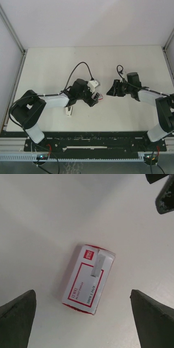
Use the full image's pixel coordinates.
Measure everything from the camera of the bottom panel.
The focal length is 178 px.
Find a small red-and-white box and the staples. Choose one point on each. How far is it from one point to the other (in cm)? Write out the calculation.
Small red-and-white box: pixel (84, 287), depth ≈ 18.9 cm
Staples: pixel (97, 265), depth ≈ 19.4 cm
Offset across the image ≈ 2.7 cm
Depth offset = 19.4 − 18.9 = 0.5 cm
Distance = √(offset across the image² + depth offset²) = √(2.7² + 0.5²) = 2.7 cm
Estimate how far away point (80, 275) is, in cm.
19.3
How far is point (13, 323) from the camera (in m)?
0.103
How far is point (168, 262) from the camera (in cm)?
22.2
